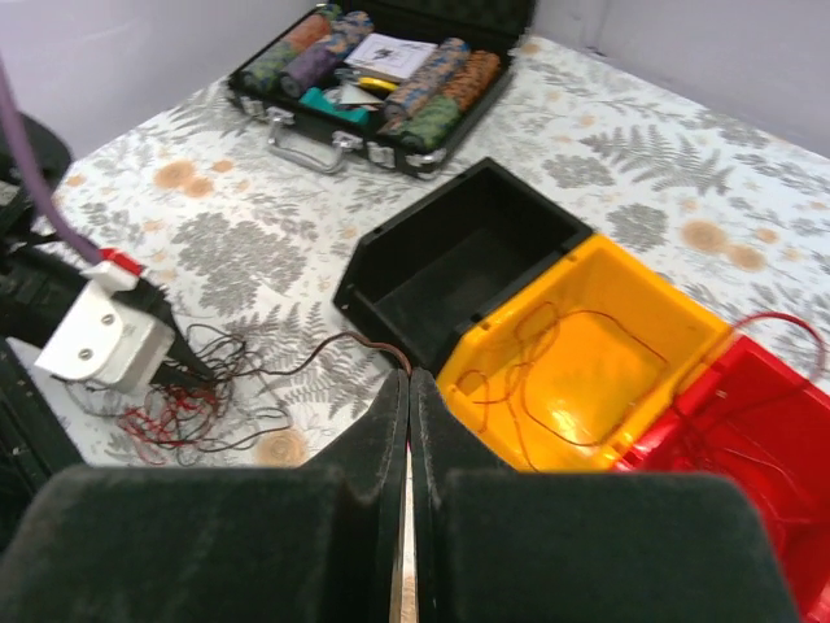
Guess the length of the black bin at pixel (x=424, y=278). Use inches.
7.0 inches.

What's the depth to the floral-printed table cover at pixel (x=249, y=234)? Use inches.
20.4 inches.

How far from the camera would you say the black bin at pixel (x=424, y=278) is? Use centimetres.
47.0 centimetres.

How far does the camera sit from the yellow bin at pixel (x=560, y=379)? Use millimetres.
407 millimetres.

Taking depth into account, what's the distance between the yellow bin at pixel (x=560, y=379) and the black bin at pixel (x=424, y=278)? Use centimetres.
15.1 centimetres.

